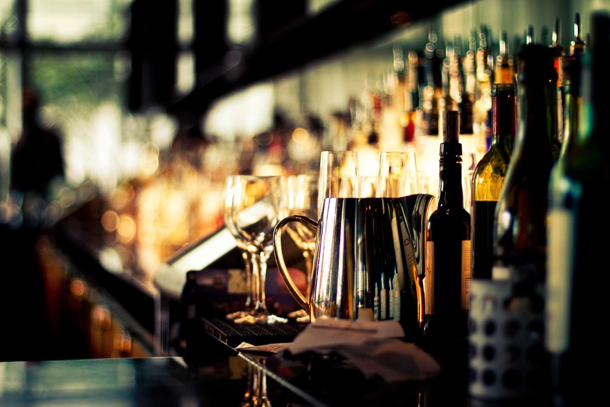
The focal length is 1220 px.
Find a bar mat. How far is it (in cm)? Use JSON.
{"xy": [251, 331], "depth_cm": 162.7}
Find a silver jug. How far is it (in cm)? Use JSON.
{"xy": [366, 260], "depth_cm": 144.2}
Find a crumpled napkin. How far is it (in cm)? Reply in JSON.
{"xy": [368, 348], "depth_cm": 128.5}
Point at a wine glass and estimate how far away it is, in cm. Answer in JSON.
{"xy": [258, 230], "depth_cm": 178.5}
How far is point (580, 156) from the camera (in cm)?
109.9
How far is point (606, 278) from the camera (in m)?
1.063
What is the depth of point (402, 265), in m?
1.461
